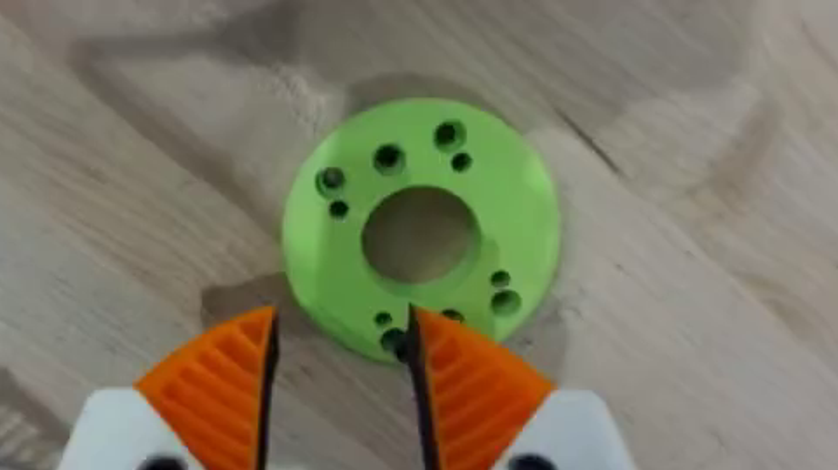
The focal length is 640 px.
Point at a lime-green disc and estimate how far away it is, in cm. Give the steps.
Position in the image: (422, 141)
Opposite edges: (284, 249), (557, 201)
Span in pixels = √((557 - 284)² + (249 - 201)²) = 277 px
Actual span ≈ 8.7 cm
Distance from the camera = focal length × actual span / span in pixels = 640 × 8.7 / 277 = 20.1 cm
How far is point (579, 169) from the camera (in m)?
0.21
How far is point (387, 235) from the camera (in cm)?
21.9
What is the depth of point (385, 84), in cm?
20.4
